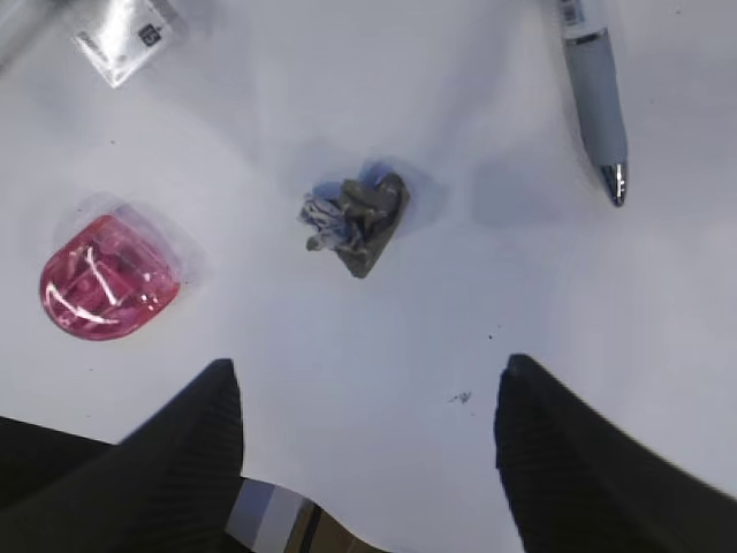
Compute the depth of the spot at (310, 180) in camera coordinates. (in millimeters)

189 millimeters

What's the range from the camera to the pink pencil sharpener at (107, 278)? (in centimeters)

18.7 centimeters

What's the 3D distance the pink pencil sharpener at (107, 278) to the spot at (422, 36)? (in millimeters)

126 millimeters

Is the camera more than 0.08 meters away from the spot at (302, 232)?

Yes

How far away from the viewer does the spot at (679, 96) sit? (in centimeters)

17.4 centimeters

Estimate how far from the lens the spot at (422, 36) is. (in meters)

0.168 meters

